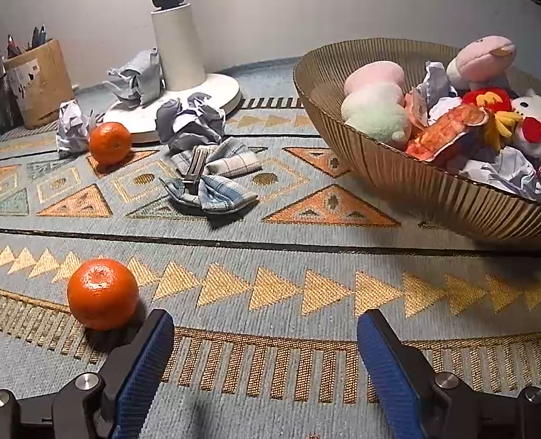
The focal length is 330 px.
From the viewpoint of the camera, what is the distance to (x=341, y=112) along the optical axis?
0.840 feet

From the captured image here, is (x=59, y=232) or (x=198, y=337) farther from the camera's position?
(x=59, y=232)

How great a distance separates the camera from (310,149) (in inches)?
10.57

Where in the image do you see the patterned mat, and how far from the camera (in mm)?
[260,257], 188 mm

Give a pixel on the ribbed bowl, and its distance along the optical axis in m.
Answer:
[446, 193], 0.124 m

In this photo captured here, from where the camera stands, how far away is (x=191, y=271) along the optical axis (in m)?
0.18

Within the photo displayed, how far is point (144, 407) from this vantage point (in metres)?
0.07

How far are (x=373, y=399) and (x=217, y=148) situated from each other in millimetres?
205

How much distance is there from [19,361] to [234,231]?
6.31 inches

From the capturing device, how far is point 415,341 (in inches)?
5.51

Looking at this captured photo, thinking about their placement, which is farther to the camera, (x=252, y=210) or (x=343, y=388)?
(x=252, y=210)

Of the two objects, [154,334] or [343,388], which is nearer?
[154,334]

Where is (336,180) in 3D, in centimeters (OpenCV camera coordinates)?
(4.8, -2.9, 23.7)

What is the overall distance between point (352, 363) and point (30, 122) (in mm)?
524

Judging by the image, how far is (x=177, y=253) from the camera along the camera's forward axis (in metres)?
0.20

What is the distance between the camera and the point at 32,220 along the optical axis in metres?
0.23

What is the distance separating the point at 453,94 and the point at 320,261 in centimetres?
19.3

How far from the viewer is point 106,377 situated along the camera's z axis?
71 millimetres

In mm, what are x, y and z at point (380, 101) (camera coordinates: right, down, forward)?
(79, -84, 215)
